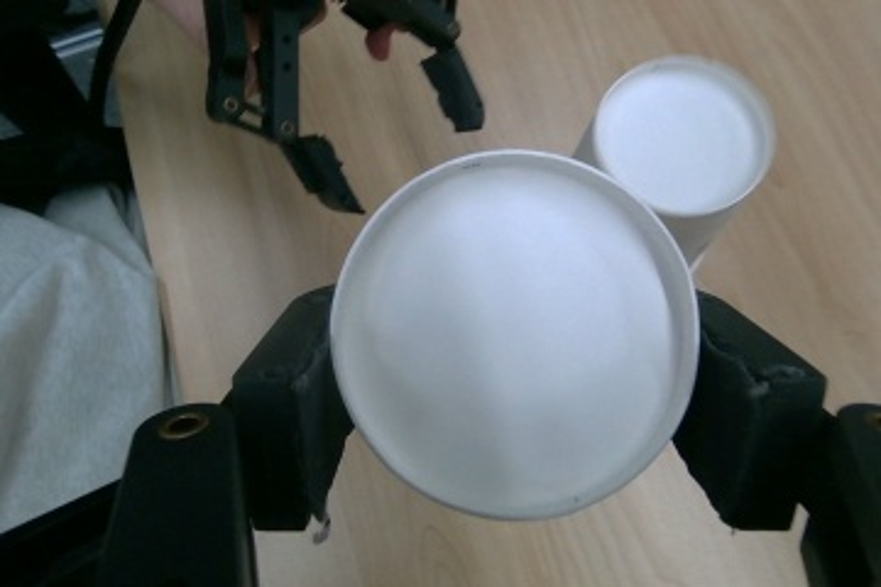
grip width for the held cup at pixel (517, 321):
5.4 cm.
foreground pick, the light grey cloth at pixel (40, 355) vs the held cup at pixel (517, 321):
The held cup.
